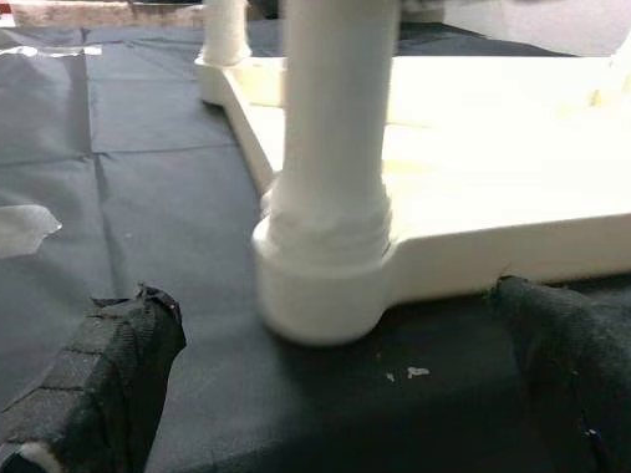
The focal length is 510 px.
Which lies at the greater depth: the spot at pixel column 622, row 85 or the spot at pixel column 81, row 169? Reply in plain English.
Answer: I think the spot at pixel column 622, row 85.
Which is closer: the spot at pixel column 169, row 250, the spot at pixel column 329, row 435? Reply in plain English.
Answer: The spot at pixel column 329, row 435 is the nearer one.
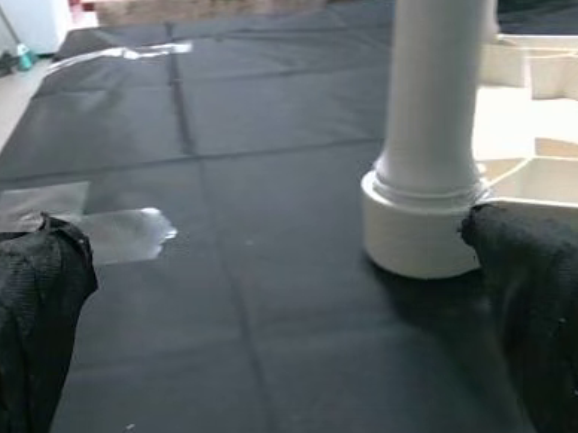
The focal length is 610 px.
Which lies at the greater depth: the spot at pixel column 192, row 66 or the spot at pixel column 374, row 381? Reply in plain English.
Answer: I think the spot at pixel column 192, row 66.
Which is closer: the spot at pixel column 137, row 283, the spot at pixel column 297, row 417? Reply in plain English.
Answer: The spot at pixel column 297, row 417 is the nearer one.
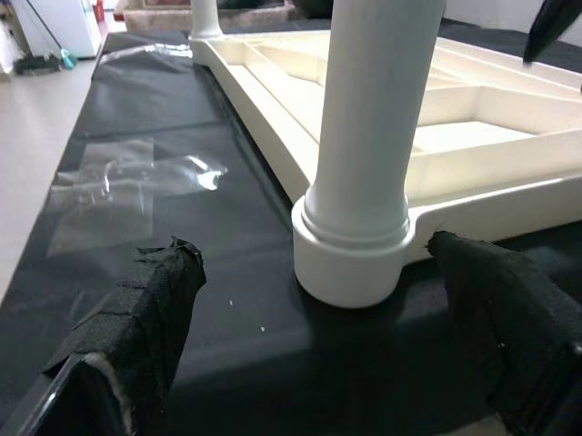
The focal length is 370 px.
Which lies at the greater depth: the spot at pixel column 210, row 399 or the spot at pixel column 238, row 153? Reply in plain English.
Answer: I think the spot at pixel column 238, row 153.
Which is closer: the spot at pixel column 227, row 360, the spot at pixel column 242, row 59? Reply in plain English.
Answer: The spot at pixel column 227, row 360 is the nearer one.
